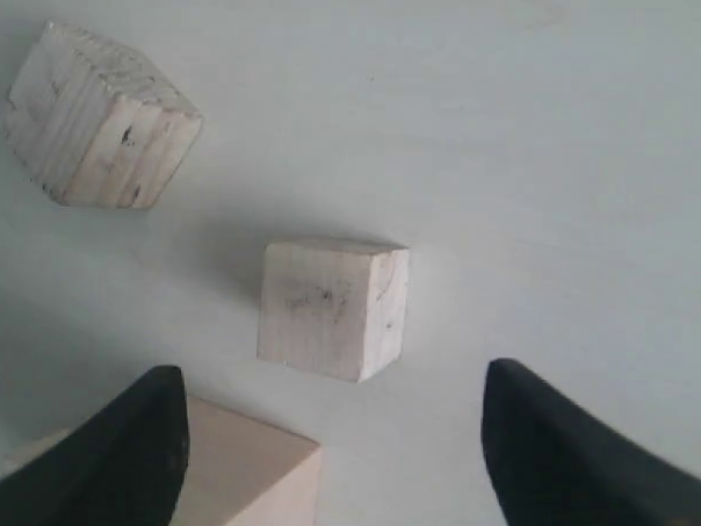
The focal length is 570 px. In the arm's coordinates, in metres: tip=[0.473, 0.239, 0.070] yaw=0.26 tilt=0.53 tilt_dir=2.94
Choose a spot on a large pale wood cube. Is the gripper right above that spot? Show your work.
Large pale wood cube: pixel (101, 129)
Spot straight below the gripper: (450, 313)
Gap right in the picture ≈ -0.122 m
Gap up in the picture ≈ 0.062 m
Picture right, in the arm's axes = (cos(yaw), sin(yaw)) = (cos(0.26), sin(0.26)) = (0.966, 0.257)
Picture up, in the arm's axes = (-sin(yaw), cos(yaw)) = (-0.257, 0.966)
Move = gap right × picture right + gap up × picture up = -0.122 × (0.966, 0.257) + 0.062 × (-0.257, 0.966) = (-0.134, 0.029) m
Goal = tip + move = (0.473, 0.239) + (-0.134, 0.029) = (0.339, 0.268) m
Distance to move = √((-0.134)² + 0.029²) = 0.137 m
Lined up (within 0.02 m)? 0.137 ≥ 0.02, so no
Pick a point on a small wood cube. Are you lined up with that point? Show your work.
Small wood cube: pixel (333, 309)
Spot straight below the gripper: (450, 313)
Gap right in the picture ≈ -0.027 m
Gap up in the picture ≈ 0.006 m
Picture right, in the arm's axes = (cos(yaw), sin(yaw)) = (cos(0.26), sin(0.26)) = (0.966, 0.257)
Picture up, in the arm's axes = (-sin(yaw), cos(yaw)) = (-0.257, 0.966)
Move = gap right × picture right + gap up × picture up = -0.027 × (0.966, 0.257) + 0.006 × (-0.257, 0.966) = (-0.028, -0.001) m
Goal = tip + move = (0.473, 0.239) + (-0.028, -0.001) = (0.445, 0.238) m
Distance to move = √((-0.028)² + (-0.001)²) = 0.028 m
Lined up (within 0.02 m)? 0.028 ≥ 0.02, so no
